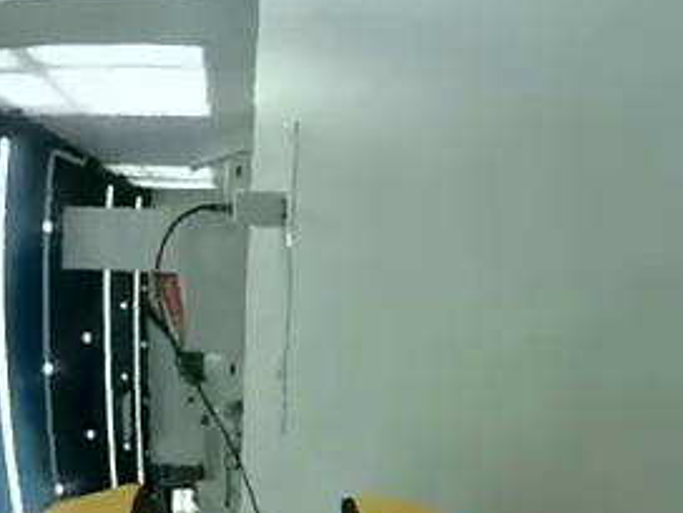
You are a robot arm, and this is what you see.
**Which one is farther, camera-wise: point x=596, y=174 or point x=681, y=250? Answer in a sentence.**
I think point x=596, y=174.

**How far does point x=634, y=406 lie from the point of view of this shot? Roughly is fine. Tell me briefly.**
About 8 cm.

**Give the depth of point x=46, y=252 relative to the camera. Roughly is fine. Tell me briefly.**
Around 455 cm.

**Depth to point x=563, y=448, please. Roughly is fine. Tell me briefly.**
Looks like 9 cm.

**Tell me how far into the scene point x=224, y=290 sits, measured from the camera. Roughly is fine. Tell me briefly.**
About 171 cm.

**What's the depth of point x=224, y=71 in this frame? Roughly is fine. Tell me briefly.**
Roughly 291 cm.

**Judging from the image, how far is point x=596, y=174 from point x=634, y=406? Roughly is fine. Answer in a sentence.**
I'd say 4 cm.

